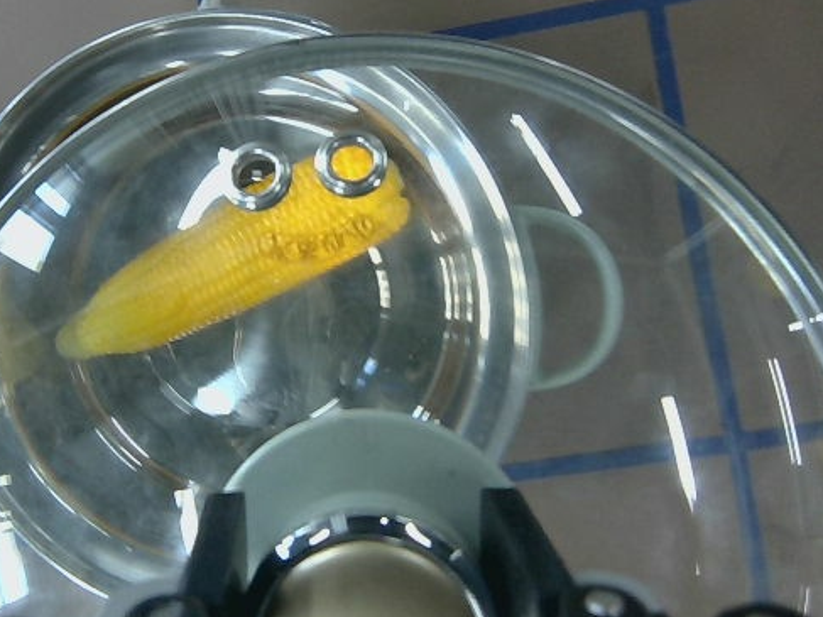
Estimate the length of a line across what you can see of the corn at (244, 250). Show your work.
Actual size ~ 12.5 cm
Edges: (56, 345), (399, 174)
Apparent size = sqrt((399 - 56)**2 + (345 - 174)**2) = 383 px
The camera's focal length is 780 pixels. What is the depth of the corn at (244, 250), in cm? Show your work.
Depth = focal length * actual size / apparent size = 780 * 12.5 / 383 = 25.5 cm
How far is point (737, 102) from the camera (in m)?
0.41
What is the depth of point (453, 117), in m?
0.23
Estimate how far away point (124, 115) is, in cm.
21.0
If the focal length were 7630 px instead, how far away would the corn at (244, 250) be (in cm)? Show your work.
Depth = focal length * actual size / apparent size = 7630 * 12.5 / 383 = 249.0 cm
